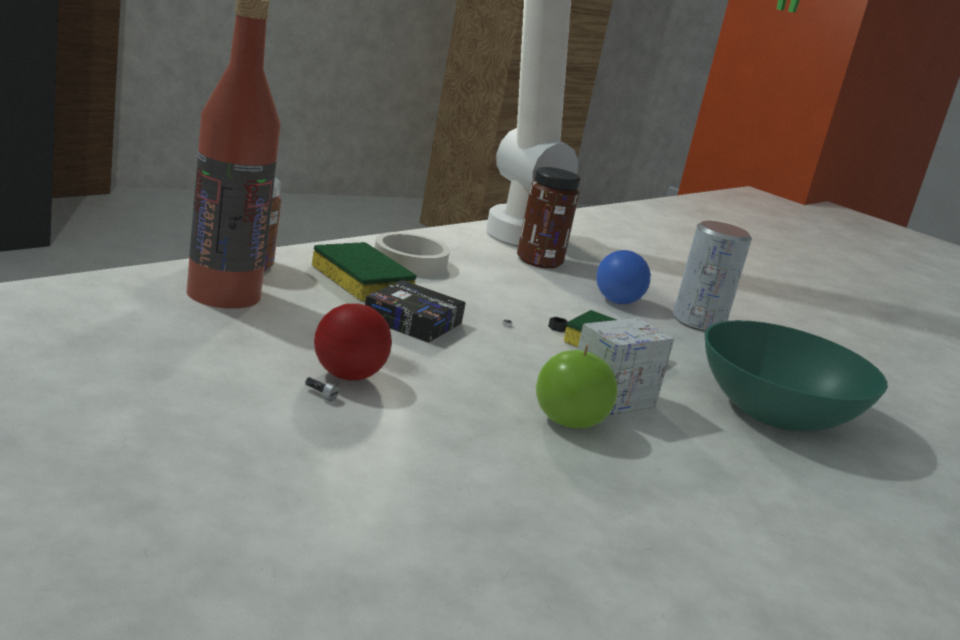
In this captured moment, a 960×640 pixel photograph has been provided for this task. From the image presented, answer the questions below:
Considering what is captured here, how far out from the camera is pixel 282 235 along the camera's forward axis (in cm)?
370.2

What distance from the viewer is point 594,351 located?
3.167 ft

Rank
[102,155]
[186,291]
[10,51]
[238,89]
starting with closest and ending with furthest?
[238,89]
[186,291]
[10,51]
[102,155]

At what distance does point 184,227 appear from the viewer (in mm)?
3588

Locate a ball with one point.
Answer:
(352, 341)

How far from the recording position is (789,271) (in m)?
1.556

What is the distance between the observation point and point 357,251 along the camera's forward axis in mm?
1195

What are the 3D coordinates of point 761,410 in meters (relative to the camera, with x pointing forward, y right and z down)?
(0.986, 0.270, 0.087)

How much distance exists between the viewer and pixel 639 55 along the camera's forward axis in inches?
186.49

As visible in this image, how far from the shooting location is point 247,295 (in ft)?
3.431

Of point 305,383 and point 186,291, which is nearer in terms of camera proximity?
point 305,383

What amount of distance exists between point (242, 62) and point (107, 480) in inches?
17.07

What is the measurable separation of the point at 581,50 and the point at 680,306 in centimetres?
293.5

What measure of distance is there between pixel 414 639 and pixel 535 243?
2.536 ft

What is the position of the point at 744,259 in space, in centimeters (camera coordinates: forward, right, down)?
(121.4, 31.2, -7.1)

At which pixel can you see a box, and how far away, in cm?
[417, 310], 105.8 cm

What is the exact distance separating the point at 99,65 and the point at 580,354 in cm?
312.1

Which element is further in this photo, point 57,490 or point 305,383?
point 305,383

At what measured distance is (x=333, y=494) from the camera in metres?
0.760
